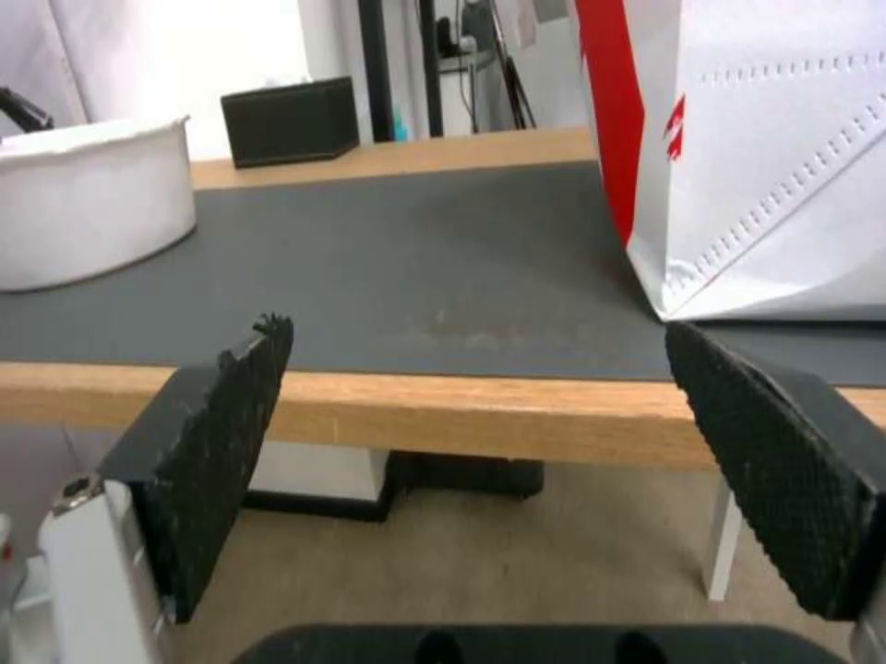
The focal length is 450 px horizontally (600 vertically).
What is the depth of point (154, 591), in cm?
7.3
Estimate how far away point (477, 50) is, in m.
2.450
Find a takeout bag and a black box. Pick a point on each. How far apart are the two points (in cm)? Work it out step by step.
Takeout bag: pixel (739, 109), depth: about 21.9 cm
Black box: pixel (296, 123), depth: about 77.3 cm
Gap across the image: about 44.1 cm
Depth gap = 77.3 - 21.9 = 55.4 cm
Total distance = sqrt(gap across the image^2 + depth gap^2) = sqrt(44.1^2 + 55.4^2) = 70.8 cm
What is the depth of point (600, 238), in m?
0.369
